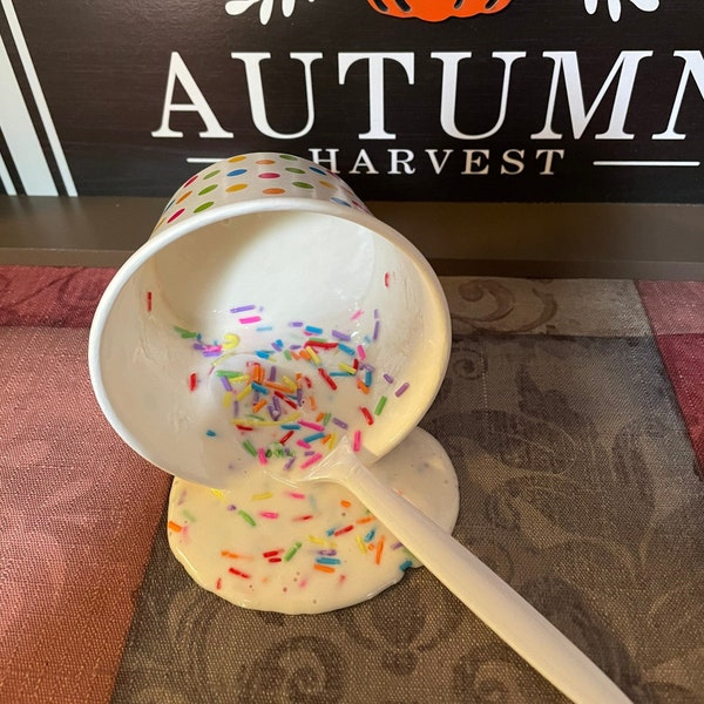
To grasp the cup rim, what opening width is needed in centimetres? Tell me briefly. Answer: Probably around 8.2cm.
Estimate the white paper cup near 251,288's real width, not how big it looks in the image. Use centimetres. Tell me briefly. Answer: Somewhere near 9.6cm.
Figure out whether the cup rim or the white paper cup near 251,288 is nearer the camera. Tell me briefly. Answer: the cup rim
